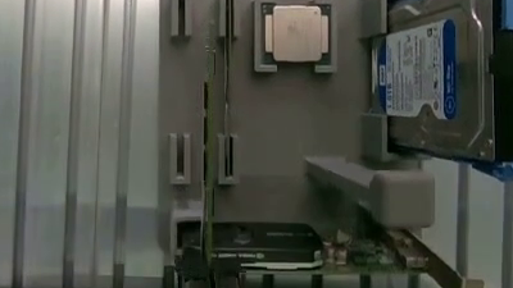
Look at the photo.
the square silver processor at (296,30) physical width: 50 mm
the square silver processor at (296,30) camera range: 387 mm
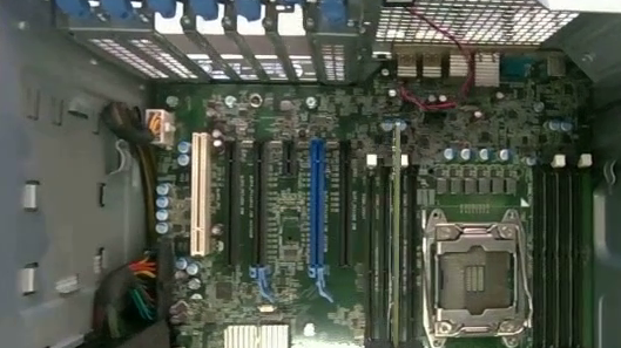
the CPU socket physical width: 77 mm
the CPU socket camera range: 341 mm
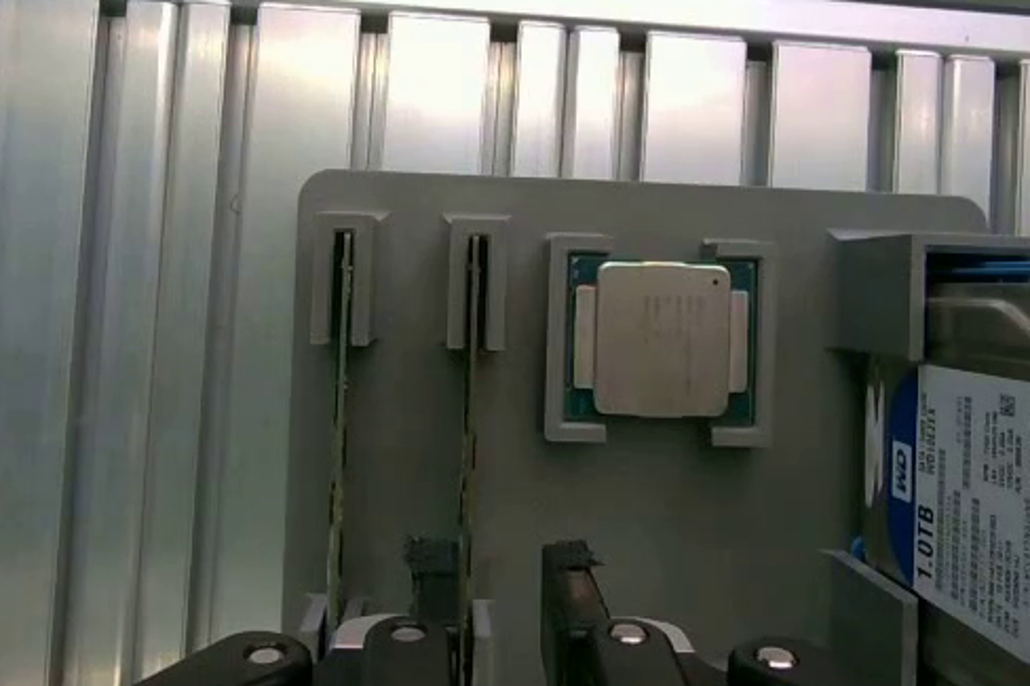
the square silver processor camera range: 231 mm
